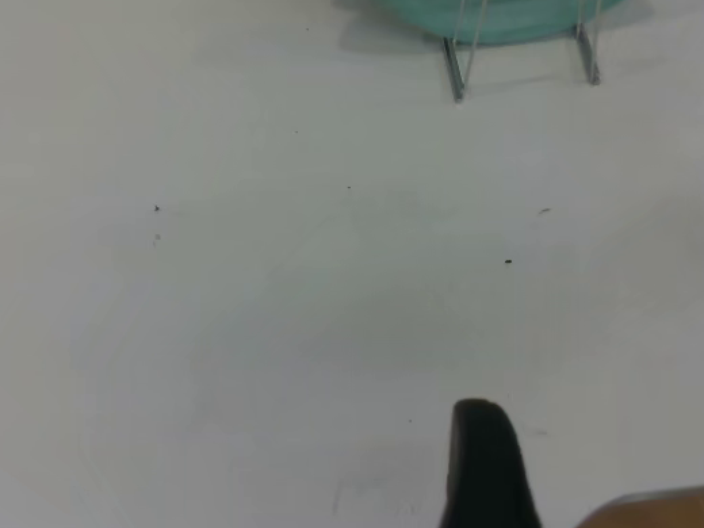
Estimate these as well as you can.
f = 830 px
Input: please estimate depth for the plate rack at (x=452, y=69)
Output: About 53.0 centimeters.
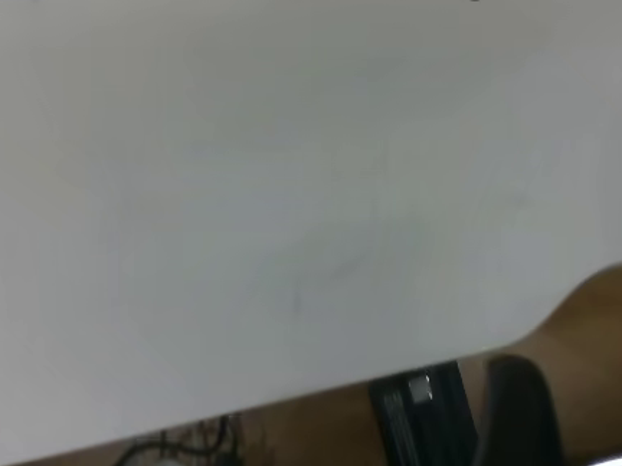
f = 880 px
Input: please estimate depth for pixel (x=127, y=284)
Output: About 41.1 centimeters.
